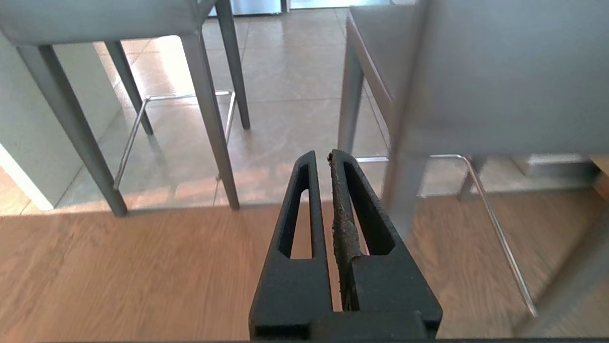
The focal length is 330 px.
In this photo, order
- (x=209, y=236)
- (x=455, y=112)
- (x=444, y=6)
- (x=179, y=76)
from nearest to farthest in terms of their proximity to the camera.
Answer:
(x=444, y=6) → (x=455, y=112) → (x=209, y=236) → (x=179, y=76)

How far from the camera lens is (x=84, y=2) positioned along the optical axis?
0.56 meters

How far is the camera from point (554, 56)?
10.73 inches

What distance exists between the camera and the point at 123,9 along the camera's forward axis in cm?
57.5

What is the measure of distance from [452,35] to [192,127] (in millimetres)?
1174

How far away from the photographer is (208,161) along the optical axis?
1.14 meters

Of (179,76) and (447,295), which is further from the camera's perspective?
(179,76)

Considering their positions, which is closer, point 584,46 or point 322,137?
point 584,46

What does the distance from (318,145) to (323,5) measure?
153.6 centimetres

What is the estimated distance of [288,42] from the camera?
1878 millimetres

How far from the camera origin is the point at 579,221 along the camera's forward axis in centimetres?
92.5

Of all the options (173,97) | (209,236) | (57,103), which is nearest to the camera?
(57,103)

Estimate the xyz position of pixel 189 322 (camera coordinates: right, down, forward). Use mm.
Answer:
(-265, 348, 738)

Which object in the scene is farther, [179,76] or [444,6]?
[179,76]

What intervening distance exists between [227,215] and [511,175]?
0.92 metres

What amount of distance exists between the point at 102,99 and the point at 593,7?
4.751ft

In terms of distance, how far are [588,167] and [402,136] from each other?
1108 mm

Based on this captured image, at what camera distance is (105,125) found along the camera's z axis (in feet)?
4.18

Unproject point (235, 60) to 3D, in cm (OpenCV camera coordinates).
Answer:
(-22.9, -36.6, 106.5)

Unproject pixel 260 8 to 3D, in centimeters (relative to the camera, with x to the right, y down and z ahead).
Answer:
(-30.0, -110.6, 218.9)

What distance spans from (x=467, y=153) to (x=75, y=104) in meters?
0.80

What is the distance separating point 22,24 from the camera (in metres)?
0.58

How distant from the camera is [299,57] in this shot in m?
1.72
